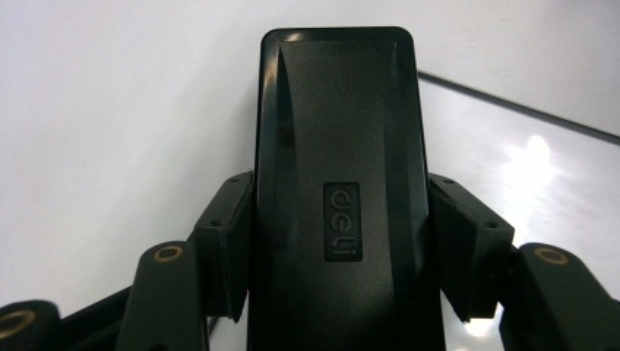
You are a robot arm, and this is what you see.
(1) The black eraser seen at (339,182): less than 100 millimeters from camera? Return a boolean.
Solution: true
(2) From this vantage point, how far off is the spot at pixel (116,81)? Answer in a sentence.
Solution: In this image, the depth of the spot at pixel (116,81) is roughly 15.7 centimeters.
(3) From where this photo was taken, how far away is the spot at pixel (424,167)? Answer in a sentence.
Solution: The distance between the lens and the spot at pixel (424,167) is 8.3 centimeters.
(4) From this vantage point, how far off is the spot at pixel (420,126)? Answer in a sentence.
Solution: Measured from the camera, the spot at pixel (420,126) is 8.6 centimeters away.
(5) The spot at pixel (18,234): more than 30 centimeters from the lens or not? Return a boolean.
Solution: false
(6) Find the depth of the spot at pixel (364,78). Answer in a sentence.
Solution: From where the picture was taken, the spot at pixel (364,78) is about 8.9 centimeters away.
